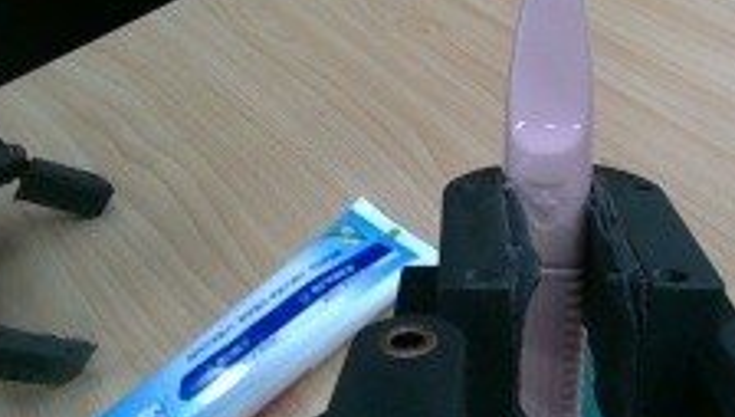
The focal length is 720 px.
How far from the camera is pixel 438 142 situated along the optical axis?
385mm

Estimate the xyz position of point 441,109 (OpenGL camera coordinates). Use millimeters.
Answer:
(43, 56, -401)

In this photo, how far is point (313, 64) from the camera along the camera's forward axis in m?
0.449

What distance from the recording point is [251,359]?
29.4cm

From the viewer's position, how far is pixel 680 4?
1.368 ft

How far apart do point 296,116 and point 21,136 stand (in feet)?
0.553

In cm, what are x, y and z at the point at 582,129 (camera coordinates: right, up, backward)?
(2.8, 1.0, -8.9)

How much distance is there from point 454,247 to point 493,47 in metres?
0.365

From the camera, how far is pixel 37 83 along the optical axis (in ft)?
1.613

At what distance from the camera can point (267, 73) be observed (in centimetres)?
45.1

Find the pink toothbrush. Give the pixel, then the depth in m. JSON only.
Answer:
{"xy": [549, 90], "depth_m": 0.090}

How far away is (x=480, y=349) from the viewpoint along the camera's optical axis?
76 mm

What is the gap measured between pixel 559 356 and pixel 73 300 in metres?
0.321

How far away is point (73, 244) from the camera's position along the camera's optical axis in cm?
39.4

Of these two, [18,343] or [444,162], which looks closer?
[18,343]

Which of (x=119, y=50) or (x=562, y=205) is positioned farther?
(x=119, y=50)

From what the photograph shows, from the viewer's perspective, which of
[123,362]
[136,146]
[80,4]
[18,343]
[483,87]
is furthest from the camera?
[80,4]

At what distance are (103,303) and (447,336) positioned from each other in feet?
1.059
